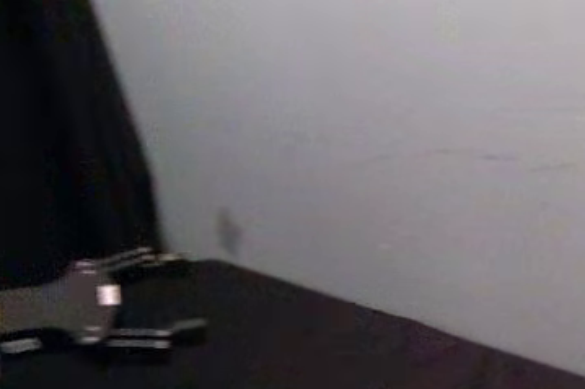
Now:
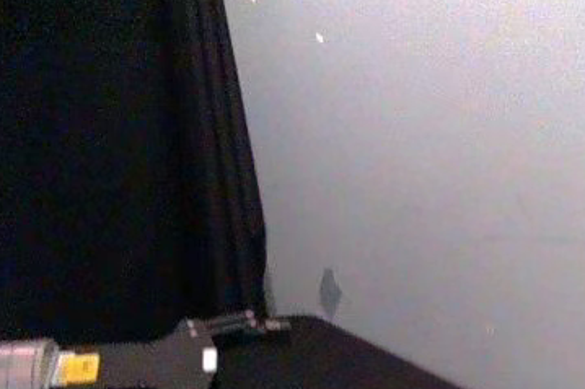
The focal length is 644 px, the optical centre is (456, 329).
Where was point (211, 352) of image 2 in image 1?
[108, 288]
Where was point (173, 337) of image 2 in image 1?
[68, 278]
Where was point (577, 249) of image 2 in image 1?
[457, 159]
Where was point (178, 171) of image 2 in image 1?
[44, 119]
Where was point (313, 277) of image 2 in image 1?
[207, 217]
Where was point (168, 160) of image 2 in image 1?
[30, 107]
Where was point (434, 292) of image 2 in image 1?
[329, 217]
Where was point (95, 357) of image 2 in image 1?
out of view
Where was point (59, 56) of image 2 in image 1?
out of view
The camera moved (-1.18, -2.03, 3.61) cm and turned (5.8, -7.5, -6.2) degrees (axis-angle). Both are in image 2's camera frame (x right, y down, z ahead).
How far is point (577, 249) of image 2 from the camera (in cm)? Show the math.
Match in image 1: (457, 159)
Lens distortion: small
Corrected for the turn = (457, 159) rotated by (-5.8, 7.5, 6.2) degrees = (556, 231)
Shift in x = 556 - 577 = -21 px
Pixels from centre = 556 - 456 = 100 px
Depth = (focal length · move right - pixels from centre · move ahead) / shift = (644 · (-1.18) - 100 · 3.61) / (-21) = (-759.92 - 361) / (-21) = -1120.92 / (-21) = 53.4 cm
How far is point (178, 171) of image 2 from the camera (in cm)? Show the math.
Match in image 1: (44, 119)
Lens distortion: small
Corrected for the turn = (44, 119) rotated by (-5.8, 7.5, 6.2) degrees = (182, 166)
Shift in y = 166 - 171 = -5 px, too small to triangulate
Estimated depth ≈ 98.9 cm
